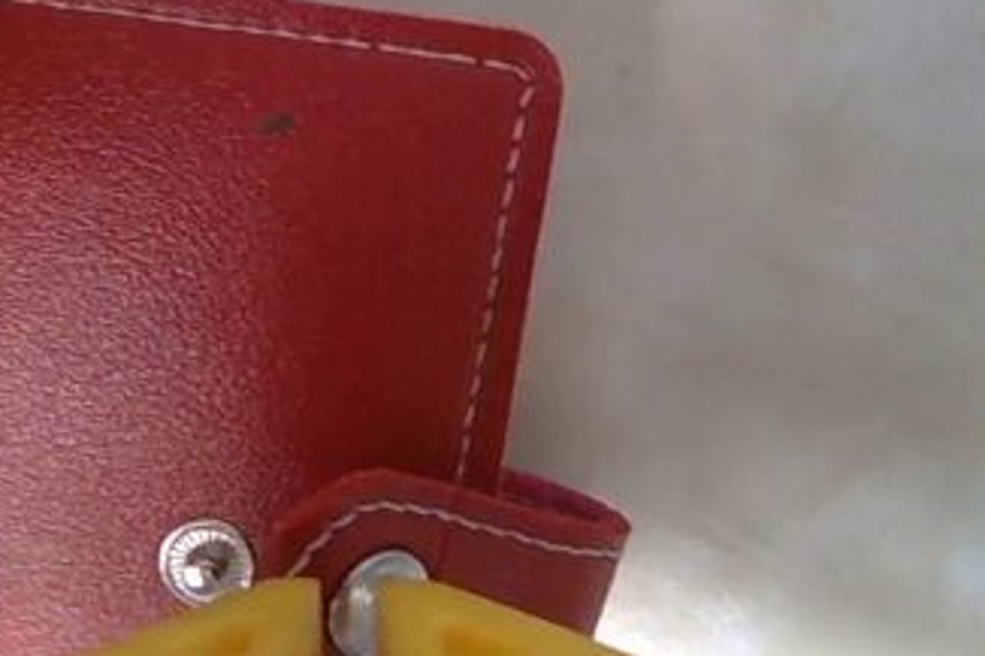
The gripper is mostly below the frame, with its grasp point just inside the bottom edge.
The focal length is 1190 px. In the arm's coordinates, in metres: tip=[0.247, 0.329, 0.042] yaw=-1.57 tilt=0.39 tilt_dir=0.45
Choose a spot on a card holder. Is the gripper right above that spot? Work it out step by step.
Card holder: pixel (134, 267)
Spot straight below the gripper: (402, 488)
Error right in the picture ~ -0.021 m
Error up in the picture ~ 0.028 m
Picture right, in the arm's axes = (cos(yaw), sin(yaw)) = (cos(-1.57), sin(-1.57)) = (0.001, -1.000)
Picture up, in the arm's axes = (-sin(yaw), cos(yaw)) = (1.000, 0.001)
Move = error right * picture right + error up * picture up = -0.021 * (0.001, -1.000) + 0.028 * (1.000, 0.001) = (0.028, 0.021) m
Target = tip + move = (0.247, 0.329) + (0.028, 0.021) = (0.275, 0.350) m
Length of the move = sqrt(0.028**2 + 0.021**2) = 0.035 m
Lined up (within 0.02 m)? 0.035 >= 0.02, so no
